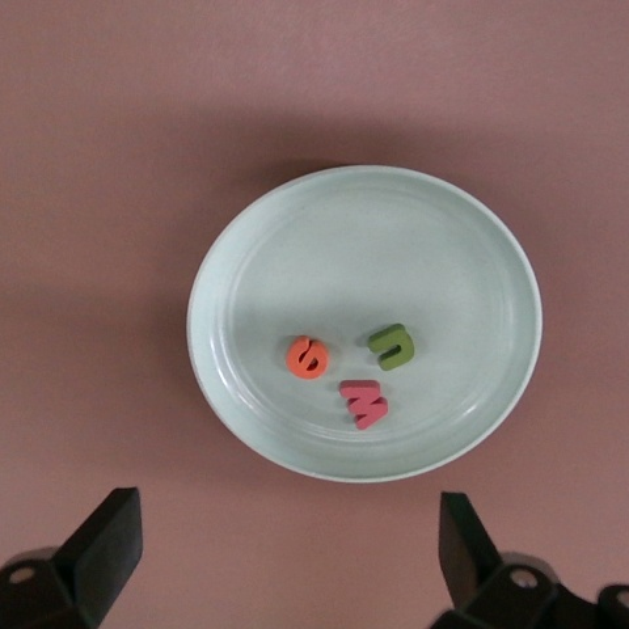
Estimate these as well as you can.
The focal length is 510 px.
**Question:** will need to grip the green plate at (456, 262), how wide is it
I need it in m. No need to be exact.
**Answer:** 0.19 m

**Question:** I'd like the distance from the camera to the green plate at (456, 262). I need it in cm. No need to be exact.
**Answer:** 29 cm

